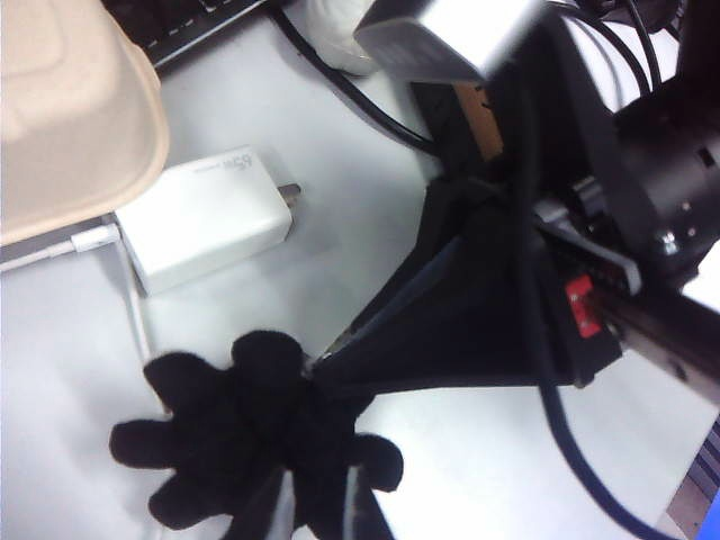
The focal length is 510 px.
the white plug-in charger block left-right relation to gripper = Left
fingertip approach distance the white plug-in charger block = 13.8 centimeters
